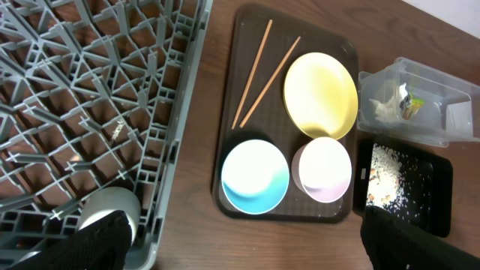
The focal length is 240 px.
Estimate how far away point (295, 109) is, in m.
0.49
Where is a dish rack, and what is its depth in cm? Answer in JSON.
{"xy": [100, 56], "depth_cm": 36.6}
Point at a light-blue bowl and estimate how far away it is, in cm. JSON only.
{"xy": [256, 173], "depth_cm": 44.5}
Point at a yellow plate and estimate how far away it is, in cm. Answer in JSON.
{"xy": [320, 98], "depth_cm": 52.0}
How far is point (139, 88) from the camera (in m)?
0.39
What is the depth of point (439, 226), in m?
0.58
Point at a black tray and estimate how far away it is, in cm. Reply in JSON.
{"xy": [268, 127], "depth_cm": 47.0}
